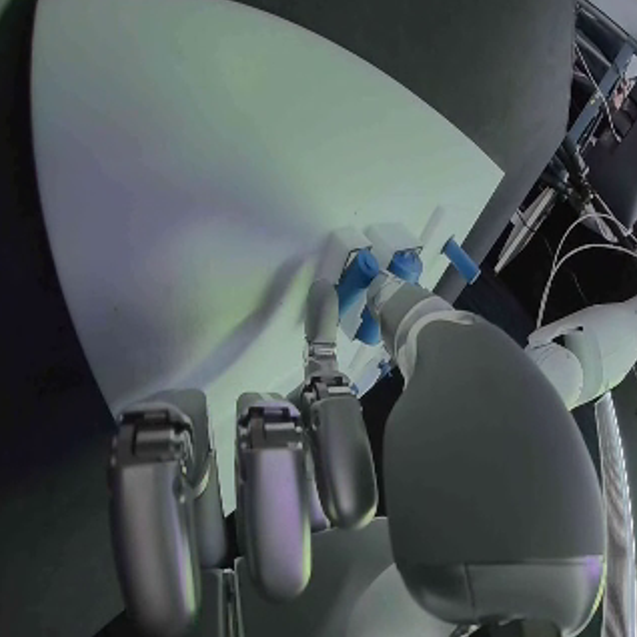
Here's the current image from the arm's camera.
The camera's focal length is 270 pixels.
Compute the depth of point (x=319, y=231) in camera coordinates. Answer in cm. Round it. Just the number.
13
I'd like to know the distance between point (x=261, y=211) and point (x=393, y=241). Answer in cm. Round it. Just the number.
8
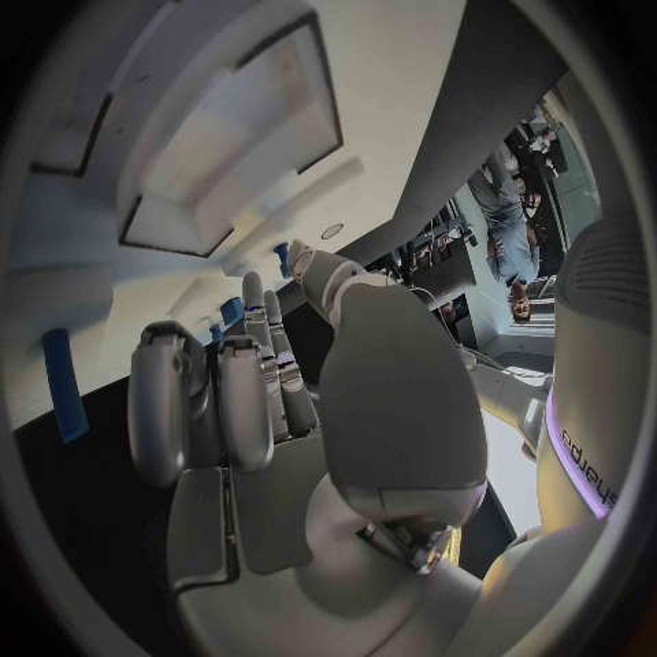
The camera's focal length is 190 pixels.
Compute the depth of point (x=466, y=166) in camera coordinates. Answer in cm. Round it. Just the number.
16
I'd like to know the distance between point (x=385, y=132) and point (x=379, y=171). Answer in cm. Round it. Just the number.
4
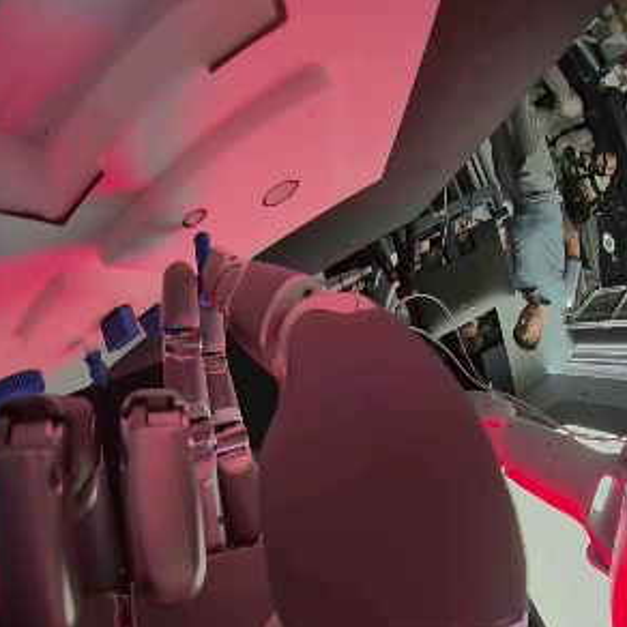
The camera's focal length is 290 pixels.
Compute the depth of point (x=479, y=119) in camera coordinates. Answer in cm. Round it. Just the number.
23
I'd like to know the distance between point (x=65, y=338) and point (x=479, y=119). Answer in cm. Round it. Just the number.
36
